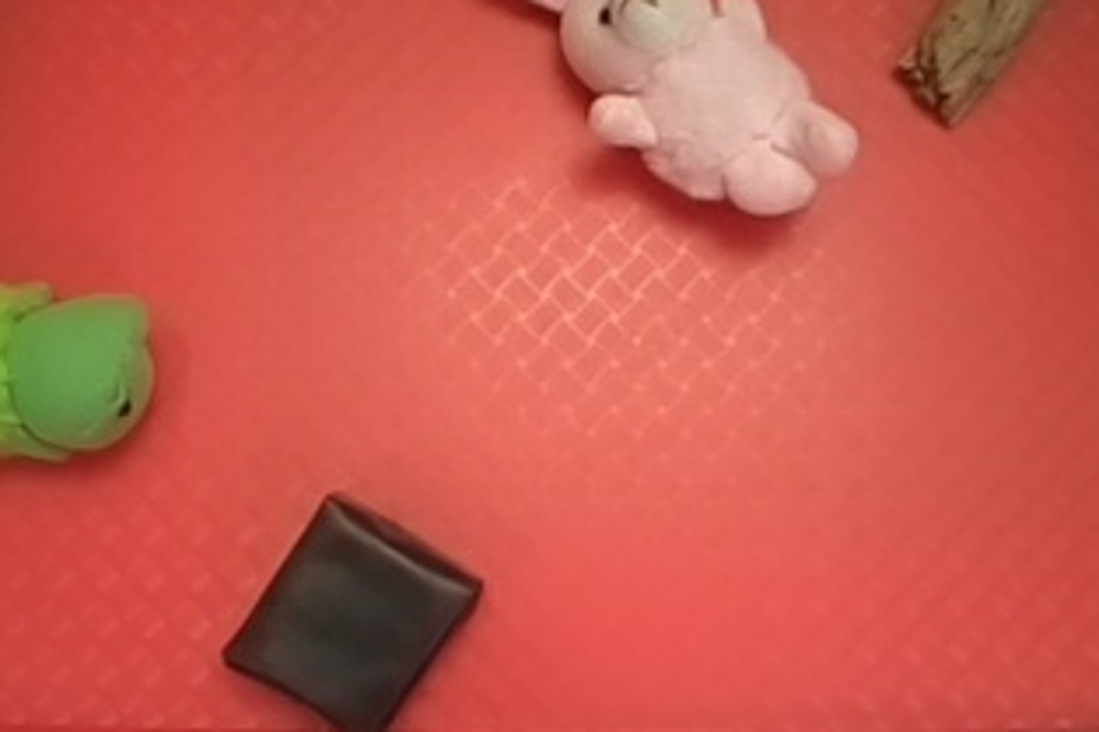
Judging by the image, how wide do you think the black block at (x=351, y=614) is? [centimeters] Approximately 4.1 cm
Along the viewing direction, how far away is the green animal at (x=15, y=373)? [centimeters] Approximately 26.9 cm
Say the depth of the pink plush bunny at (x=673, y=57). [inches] Approximately 10.9 in
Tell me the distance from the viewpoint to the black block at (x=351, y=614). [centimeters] Approximately 26.6 cm
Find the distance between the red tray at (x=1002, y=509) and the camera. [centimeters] Approximately 29.7 cm
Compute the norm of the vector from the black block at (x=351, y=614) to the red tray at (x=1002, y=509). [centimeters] Approximately 16.8 cm
